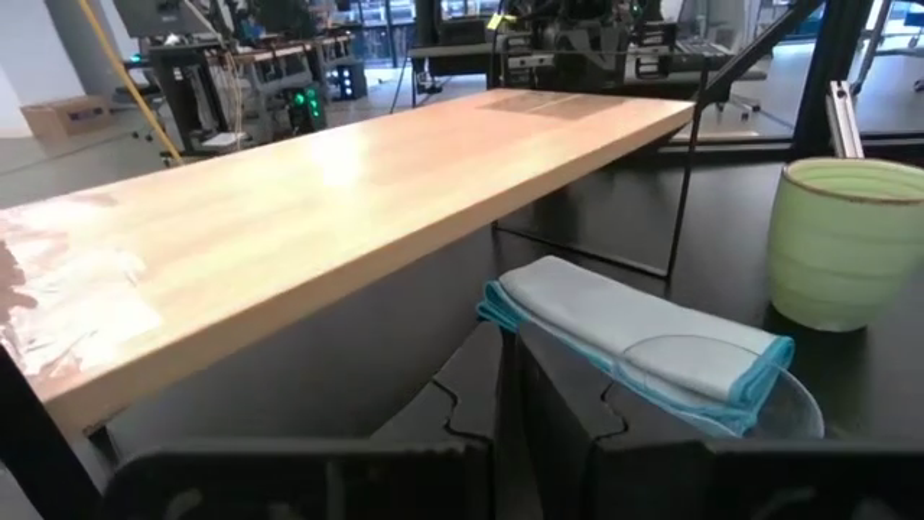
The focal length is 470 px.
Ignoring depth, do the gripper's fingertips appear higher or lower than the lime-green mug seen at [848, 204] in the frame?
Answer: lower
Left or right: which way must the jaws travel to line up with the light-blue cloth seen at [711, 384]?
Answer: right
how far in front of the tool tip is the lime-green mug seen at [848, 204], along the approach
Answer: 18.3 centimeters
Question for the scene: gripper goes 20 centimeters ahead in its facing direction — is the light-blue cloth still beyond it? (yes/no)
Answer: no
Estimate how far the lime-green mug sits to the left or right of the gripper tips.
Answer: right by 22.3 centimeters
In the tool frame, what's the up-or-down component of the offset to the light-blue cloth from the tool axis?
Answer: down by 9.9 centimeters
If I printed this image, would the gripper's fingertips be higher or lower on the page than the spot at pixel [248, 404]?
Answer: higher
